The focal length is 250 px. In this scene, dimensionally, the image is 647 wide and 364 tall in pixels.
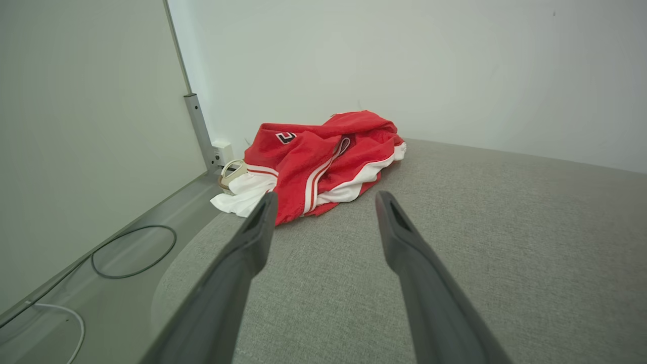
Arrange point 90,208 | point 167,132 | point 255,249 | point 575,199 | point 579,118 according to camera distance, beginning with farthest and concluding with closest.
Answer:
point 167,132, point 90,208, point 579,118, point 575,199, point 255,249

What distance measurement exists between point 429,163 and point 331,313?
276 millimetres

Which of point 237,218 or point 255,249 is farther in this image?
point 237,218

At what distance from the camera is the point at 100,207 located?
2.032 feet

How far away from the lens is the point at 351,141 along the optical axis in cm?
37.9

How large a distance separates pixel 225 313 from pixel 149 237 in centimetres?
86.9

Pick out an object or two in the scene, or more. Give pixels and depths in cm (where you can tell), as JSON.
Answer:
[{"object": "metal post", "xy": [199, 129], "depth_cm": 84.5}, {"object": "plain panel", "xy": [76, 126], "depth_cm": 54.4}, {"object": "loose black cable", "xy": [134, 253]}]

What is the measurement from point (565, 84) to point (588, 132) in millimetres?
117

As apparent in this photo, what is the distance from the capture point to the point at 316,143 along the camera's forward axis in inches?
12.08

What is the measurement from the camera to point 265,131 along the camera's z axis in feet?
1.03

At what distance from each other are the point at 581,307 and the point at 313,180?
0.27m

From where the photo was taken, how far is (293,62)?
0.70 metres

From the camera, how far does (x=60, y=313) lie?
0.53m

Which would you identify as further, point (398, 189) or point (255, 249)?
point (398, 189)

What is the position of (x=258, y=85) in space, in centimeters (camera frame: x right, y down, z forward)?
(-19.5, -27.9, 78.1)

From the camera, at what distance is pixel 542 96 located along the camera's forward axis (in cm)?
50.1

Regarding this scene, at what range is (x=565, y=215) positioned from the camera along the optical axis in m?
0.26

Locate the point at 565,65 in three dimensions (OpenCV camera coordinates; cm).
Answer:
(48.5, -21.6, 46.4)
